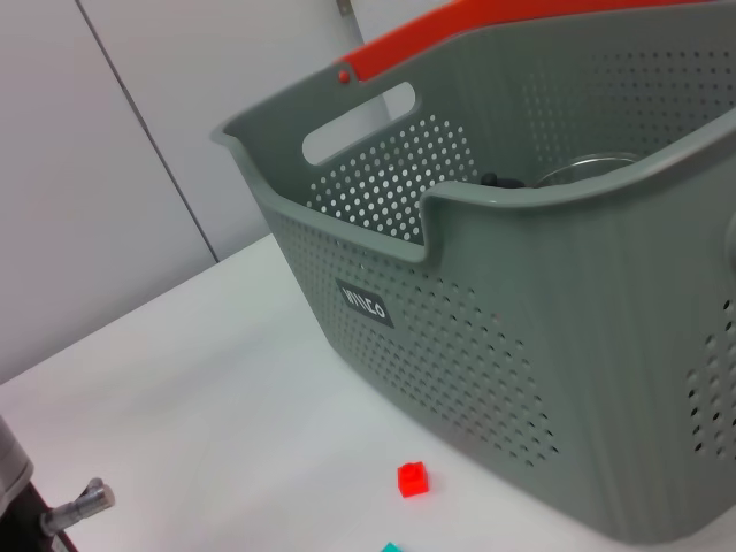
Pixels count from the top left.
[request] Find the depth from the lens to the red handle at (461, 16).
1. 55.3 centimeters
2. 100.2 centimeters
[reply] 1. 55.3 centimeters
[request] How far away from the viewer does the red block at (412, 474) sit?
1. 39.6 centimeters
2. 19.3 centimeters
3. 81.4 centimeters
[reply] 1. 39.6 centimeters
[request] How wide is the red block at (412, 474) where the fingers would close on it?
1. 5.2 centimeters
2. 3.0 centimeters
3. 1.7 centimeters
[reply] 3. 1.7 centimeters
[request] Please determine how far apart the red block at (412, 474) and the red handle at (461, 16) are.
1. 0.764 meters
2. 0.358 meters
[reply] 2. 0.358 meters
